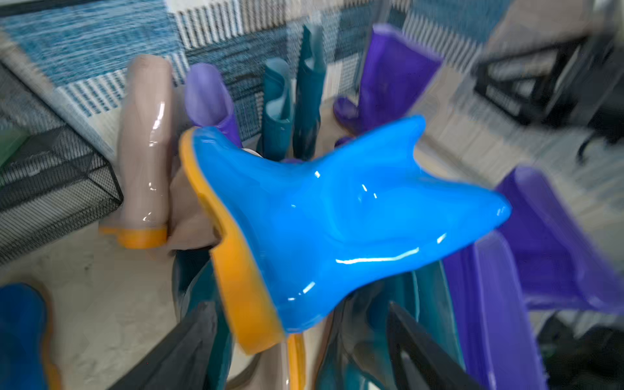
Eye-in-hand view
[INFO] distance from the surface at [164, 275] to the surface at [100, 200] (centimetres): 23
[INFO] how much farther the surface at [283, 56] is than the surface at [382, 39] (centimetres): 11
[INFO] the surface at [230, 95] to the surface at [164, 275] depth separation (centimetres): 11
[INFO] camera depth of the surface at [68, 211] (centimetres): 48
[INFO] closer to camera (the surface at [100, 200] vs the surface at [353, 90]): surface at [100, 200]
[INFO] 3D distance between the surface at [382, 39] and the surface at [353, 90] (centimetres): 36
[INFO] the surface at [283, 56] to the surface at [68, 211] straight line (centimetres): 60
